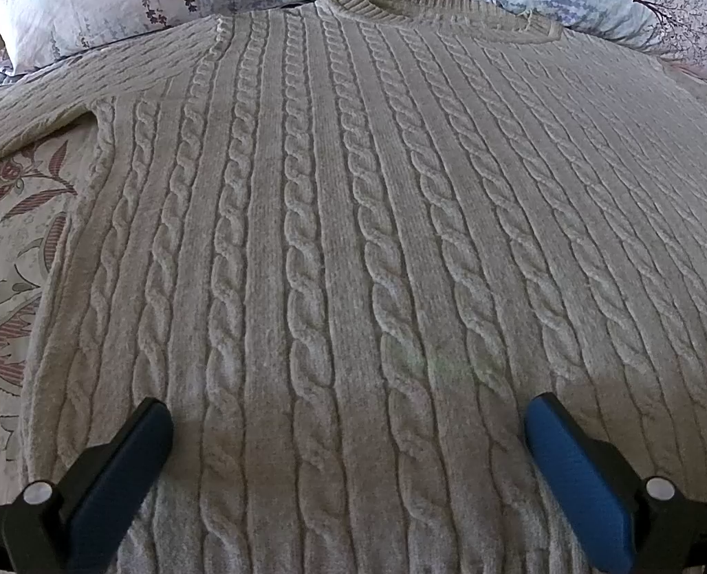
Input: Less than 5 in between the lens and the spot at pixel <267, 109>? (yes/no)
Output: No.
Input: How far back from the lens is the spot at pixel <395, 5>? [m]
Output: Roughly 0.328 m.
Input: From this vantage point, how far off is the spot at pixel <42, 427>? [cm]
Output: Roughly 9.9 cm.
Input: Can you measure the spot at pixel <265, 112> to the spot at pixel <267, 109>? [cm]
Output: Roughly 0.3 cm.
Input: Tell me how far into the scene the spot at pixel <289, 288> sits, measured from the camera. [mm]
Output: Roughly 137 mm.
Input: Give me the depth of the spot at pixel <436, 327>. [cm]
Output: Roughly 12.7 cm.
